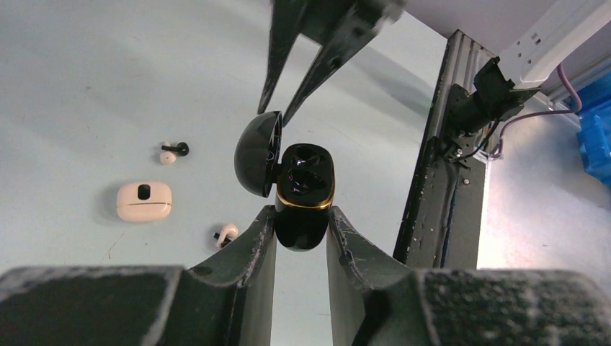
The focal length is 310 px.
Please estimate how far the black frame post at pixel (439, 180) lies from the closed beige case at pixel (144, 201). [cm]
Roughly 44.6 cm in a straight line.
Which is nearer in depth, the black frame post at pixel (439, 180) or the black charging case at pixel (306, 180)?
I'd say the black charging case.
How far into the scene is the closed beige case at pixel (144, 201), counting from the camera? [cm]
Roughly 32.9 cm from the viewpoint.
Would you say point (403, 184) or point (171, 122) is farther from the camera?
Point (403, 184).
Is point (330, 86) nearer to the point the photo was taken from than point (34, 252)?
No.
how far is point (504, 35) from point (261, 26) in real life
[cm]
About 60.7 cm.
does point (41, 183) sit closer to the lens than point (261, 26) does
Yes.
